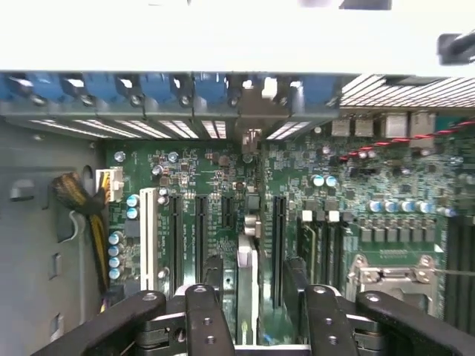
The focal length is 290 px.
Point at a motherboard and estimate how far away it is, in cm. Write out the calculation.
Location: (330, 198)
Endpoints: (110, 250), (450, 219)
Apparent size = sqrt((450 - 110)**2 + (250 - 219)**2) = 341 px
Real size ~ 27.4 cm
Depth = focal length * real size / apparent size = 290 * 27.4 / 341 = 23.3 cm
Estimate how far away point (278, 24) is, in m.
0.08
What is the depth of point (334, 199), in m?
0.23
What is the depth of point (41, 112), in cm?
12.1
